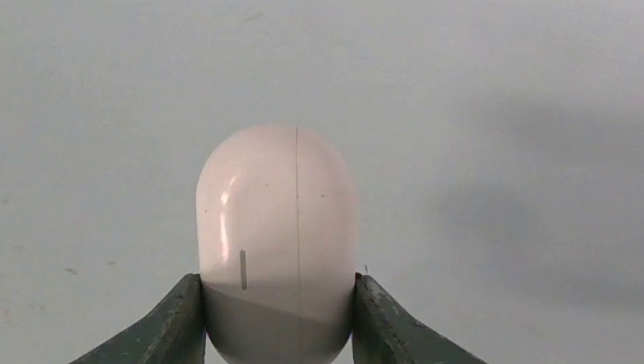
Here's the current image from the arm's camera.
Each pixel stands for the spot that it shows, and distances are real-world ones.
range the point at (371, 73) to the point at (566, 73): 10.5 cm
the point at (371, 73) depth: 26.3 cm
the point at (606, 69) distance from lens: 29.3 cm
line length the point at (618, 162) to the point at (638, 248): 5.0 cm
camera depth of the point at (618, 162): 29.7 cm
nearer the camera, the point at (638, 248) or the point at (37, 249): the point at (37, 249)
